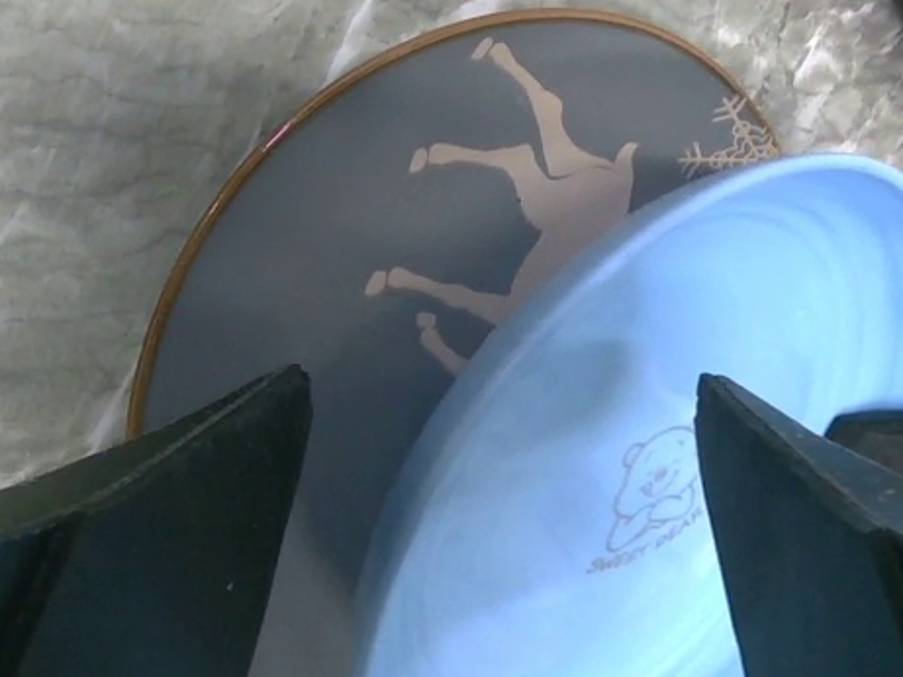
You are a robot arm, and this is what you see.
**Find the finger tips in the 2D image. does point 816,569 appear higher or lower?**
lower

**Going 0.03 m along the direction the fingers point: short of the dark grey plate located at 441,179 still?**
yes

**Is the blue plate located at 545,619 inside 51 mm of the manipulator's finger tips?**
no

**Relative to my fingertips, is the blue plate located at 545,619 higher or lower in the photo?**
lower

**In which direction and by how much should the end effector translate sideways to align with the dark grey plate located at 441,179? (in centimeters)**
left 1.7 cm

